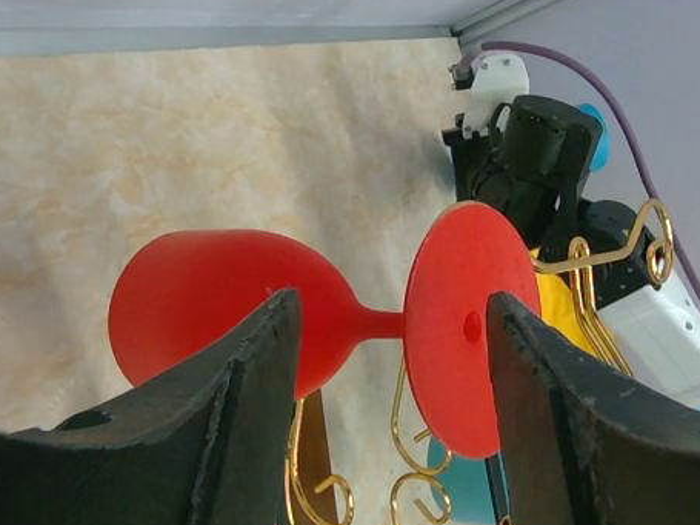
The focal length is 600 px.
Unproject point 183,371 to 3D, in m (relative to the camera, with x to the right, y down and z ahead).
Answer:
(-0.026, 0.017, 0.098)

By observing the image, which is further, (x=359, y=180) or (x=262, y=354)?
(x=359, y=180)

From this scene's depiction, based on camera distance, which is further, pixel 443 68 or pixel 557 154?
pixel 443 68

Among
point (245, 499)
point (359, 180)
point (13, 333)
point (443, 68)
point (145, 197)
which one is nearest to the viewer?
point (245, 499)

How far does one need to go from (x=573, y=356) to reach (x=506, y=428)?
0.096 ft

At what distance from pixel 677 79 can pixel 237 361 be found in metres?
0.774

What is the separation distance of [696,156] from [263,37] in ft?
1.798

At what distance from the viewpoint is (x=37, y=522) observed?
5.1 centimetres

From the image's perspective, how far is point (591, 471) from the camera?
0.229 feet

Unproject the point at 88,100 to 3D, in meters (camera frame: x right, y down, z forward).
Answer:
(-0.171, -0.106, 0.399)

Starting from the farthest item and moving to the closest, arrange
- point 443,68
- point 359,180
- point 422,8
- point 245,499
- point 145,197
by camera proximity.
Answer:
point 443,68, point 422,8, point 359,180, point 145,197, point 245,499

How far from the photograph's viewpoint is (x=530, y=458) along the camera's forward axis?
101 millimetres

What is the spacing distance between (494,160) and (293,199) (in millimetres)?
177

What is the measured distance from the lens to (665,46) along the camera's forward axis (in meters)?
0.699

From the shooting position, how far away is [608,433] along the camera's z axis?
2.56 inches

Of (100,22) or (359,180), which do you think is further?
(359,180)

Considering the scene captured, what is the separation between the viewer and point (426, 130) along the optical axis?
693 millimetres

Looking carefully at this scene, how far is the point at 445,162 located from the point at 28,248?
0.478 meters

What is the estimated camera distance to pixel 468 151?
1.797 ft

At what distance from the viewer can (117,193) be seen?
0.403 metres

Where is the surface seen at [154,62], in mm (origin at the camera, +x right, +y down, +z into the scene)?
(-143, -146, 440)

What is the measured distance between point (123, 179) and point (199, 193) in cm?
5.7

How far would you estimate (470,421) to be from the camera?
0.166m
